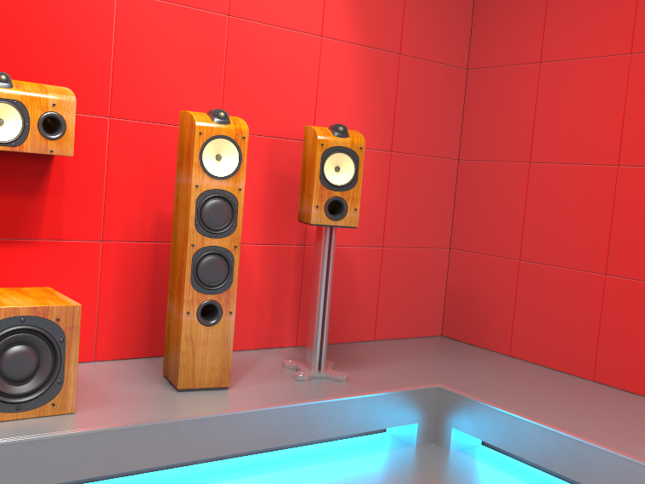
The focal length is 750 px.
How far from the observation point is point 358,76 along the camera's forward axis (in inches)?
147

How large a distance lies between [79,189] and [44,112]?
0.41 m

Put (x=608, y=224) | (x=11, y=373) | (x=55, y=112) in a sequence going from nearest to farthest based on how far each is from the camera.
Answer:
1. (x=11, y=373)
2. (x=55, y=112)
3. (x=608, y=224)

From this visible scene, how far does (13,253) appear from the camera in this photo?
2.88 m

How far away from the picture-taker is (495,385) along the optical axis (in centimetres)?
327

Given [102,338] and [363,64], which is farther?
[363,64]

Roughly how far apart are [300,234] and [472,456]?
129 centimetres

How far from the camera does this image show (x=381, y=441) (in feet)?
10.4

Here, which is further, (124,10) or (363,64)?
(363,64)

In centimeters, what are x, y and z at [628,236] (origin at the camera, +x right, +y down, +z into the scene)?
(137, -2, 336)

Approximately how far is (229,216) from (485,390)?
1.32m

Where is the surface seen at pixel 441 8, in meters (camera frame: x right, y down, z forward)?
(0.63, -1.24, 4.01)

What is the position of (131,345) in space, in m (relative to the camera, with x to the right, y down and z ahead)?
(-0.81, 0.44, 3.20)

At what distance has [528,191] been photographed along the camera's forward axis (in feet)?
12.5

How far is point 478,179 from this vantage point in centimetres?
409

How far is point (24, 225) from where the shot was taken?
2892mm

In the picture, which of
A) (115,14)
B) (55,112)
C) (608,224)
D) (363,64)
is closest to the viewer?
(55,112)

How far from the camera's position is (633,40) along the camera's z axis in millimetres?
3360

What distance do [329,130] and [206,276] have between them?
0.80m

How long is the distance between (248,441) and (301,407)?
0.78 ft

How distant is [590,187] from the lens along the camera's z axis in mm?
3522

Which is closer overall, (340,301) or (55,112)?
(55,112)

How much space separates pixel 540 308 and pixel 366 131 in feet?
4.06
